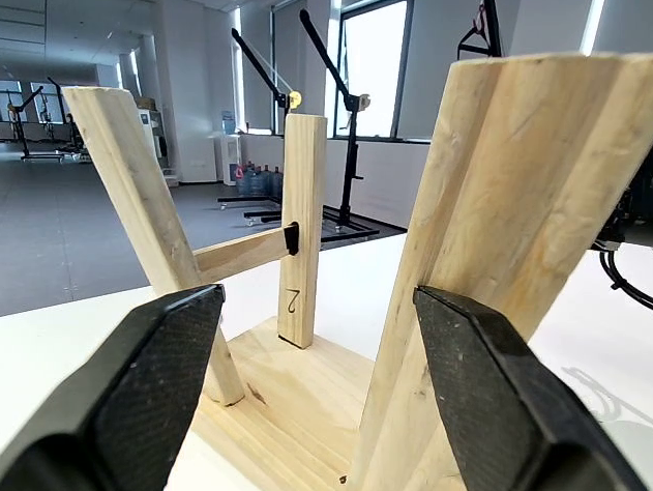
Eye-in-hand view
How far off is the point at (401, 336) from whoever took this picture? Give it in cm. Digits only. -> 11.1
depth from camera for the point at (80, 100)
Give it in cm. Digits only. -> 14.1
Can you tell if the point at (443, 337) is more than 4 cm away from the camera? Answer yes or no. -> yes
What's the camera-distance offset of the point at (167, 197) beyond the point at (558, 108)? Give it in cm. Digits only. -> 10.1
